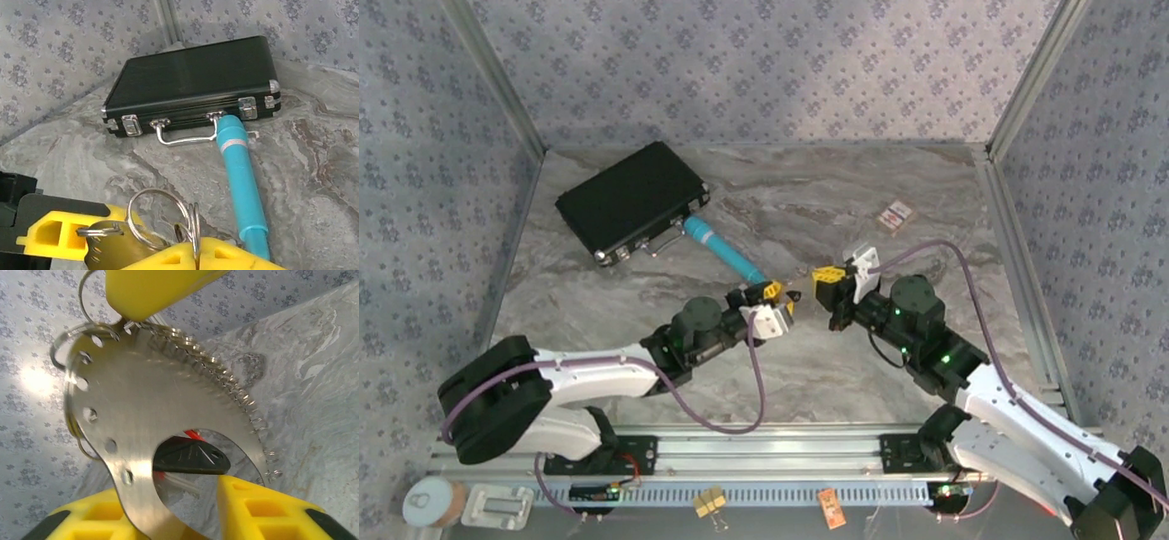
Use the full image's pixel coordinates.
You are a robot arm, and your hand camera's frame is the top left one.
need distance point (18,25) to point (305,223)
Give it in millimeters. 645
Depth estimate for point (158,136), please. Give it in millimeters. 540
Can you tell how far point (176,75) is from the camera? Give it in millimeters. 592
